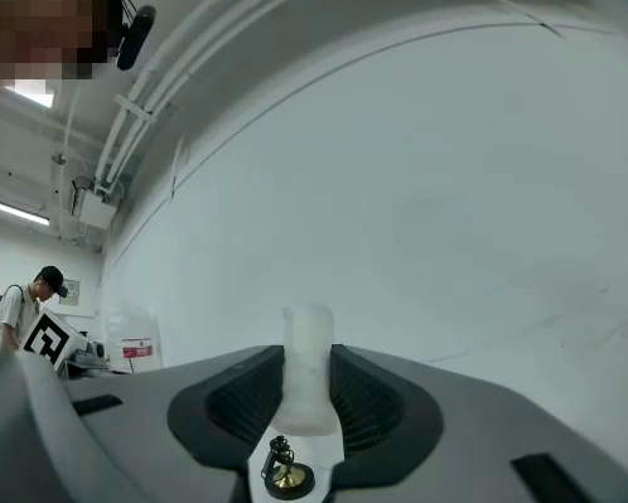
- nearer to lens (pixel (x=284, y=156) / pixel (x=194, y=201)): pixel (x=284, y=156)
- depth reading for pixel (x=320, y=290): 20in
- straight-line distance pixel (x=349, y=203) to pixel (x=194, y=201): 38in
- farther target (pixel (x=244, y=127), pixel (x=349, y=203)): pixel (x=244, y=127)
